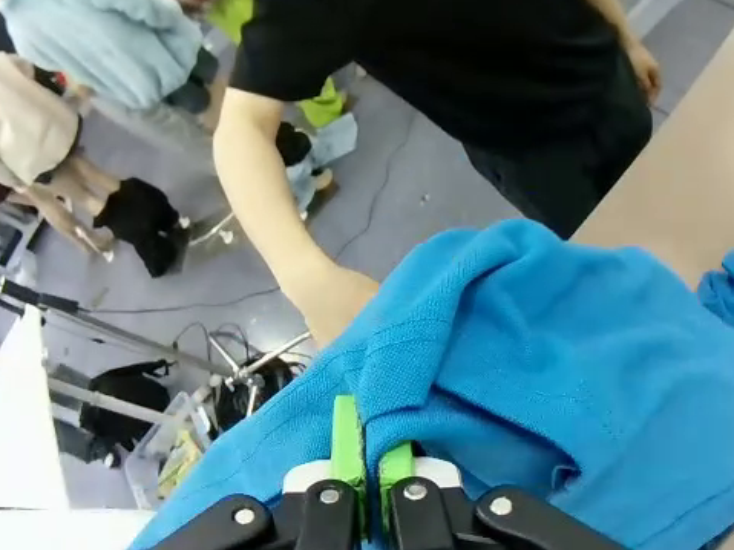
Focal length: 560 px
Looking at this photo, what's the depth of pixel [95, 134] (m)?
4.22 metres
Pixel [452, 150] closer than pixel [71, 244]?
Yep
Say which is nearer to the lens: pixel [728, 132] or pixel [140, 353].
Pixel [728, 132]
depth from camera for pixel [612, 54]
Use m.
0.77 metres
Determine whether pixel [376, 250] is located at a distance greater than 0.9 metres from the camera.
Yep
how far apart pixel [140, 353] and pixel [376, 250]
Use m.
1.44 metres
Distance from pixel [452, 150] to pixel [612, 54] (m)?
1.27 metres
